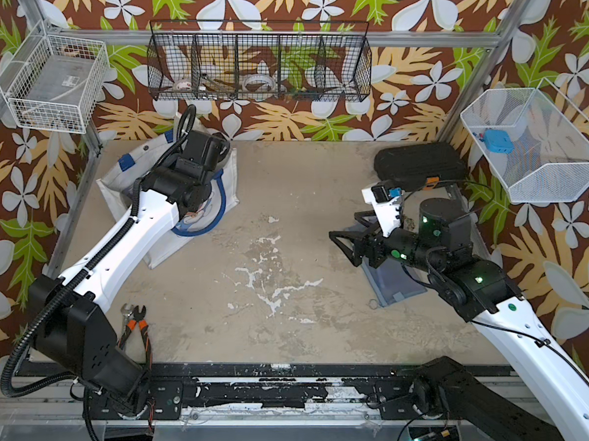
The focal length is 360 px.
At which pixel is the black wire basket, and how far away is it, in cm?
(196, 59), 98.6 cm
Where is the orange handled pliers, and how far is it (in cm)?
(138, 313), 87.2 cm
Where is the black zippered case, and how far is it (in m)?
(448, 167), 1.104 m
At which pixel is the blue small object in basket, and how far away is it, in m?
(495, 140), 0.873 m
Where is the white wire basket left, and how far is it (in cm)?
(57, 78), 88.1 cm
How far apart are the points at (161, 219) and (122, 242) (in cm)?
6.3
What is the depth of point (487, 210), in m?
1.035
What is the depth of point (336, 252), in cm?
97.5
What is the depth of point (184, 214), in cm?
57.6
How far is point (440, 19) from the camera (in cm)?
93.4
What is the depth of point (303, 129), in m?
1.231
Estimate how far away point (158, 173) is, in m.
0.577
